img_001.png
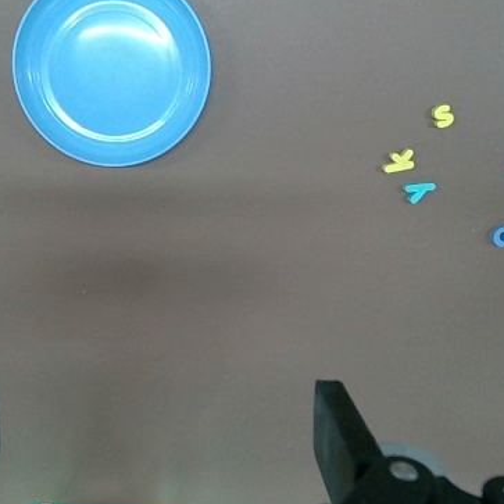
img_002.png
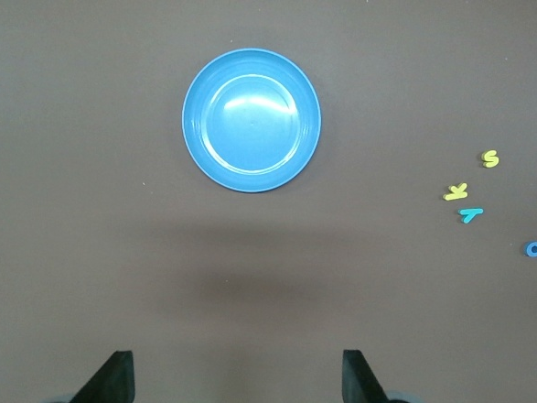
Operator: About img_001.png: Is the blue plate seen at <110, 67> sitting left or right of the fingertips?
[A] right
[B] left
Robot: B
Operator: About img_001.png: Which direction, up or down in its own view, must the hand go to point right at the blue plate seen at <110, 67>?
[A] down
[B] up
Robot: B
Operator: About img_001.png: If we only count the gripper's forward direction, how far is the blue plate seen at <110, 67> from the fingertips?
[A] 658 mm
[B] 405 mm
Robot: B
